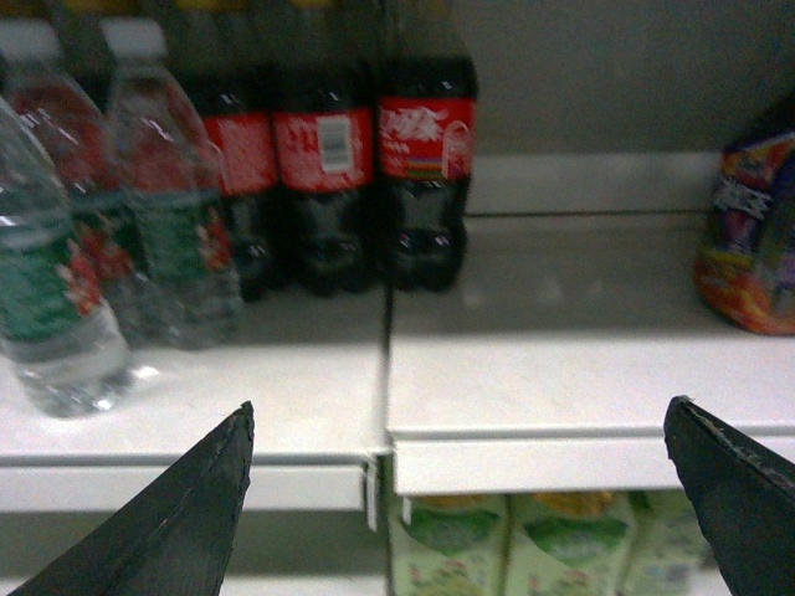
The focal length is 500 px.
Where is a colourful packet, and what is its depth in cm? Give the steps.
Location: (752, 237)
Edges: (744, 134), (744, 328)
Apparent size = 328 - 134 = 194 px
True size ~ 14.6 cm
Depth = focal length * true size / apparent size = 500 * 14.6 / 194 = 37.6 cm
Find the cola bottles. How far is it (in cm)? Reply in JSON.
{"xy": [337, 163], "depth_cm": 38.7}
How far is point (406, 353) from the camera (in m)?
0.362
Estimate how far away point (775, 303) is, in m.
0.357
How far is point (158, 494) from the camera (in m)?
0.074
